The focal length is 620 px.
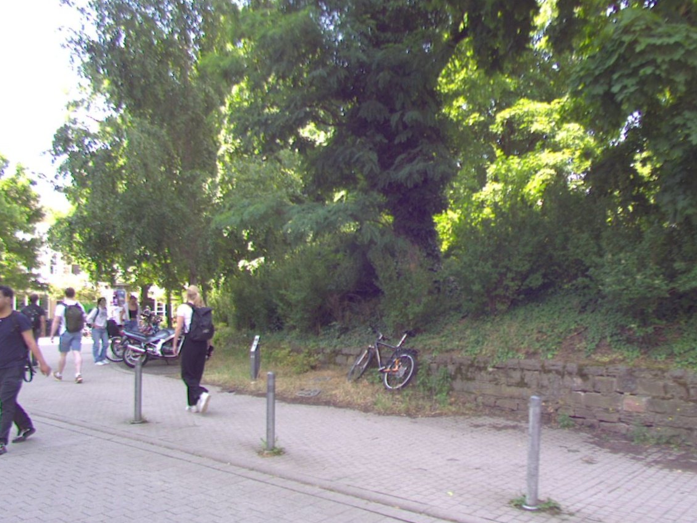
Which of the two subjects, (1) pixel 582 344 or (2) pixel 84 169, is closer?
(1) pixel 582 344

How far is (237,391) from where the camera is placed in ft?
36.0

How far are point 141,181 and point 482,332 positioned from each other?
33.1 feet

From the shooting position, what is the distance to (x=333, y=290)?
1308cm

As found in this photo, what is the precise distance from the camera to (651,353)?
266 inches

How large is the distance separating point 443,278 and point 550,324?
94.3 inches

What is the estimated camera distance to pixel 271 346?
1473 cm

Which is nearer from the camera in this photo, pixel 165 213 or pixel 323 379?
pixel 323 379

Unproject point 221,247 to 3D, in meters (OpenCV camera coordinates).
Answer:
(-3.37, -0.35, 17.06)

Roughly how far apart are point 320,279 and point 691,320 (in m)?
8.05

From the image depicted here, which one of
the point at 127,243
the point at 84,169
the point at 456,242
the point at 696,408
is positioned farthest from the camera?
the point at 127,243

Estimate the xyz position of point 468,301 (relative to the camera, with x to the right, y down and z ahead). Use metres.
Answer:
(2.16, 0.69, 10.93)

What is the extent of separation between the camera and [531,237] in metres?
10.4

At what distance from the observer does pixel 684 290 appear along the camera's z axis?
6.73 m

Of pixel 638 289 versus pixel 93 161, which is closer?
pixel 638 289

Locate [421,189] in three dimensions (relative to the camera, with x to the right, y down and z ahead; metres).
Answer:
(1.37, -1.30, 11.38)

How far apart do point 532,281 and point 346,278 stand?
5.47 metres

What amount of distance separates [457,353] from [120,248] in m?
9.81

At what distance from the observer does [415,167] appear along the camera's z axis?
10.3 meters

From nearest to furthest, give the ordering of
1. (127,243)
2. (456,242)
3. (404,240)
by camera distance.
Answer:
(404,240)
(456,242)
(127,243)

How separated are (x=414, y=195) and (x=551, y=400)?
4991 mm

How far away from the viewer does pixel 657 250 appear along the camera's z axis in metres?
6.59

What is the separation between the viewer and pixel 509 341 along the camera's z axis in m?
8.38
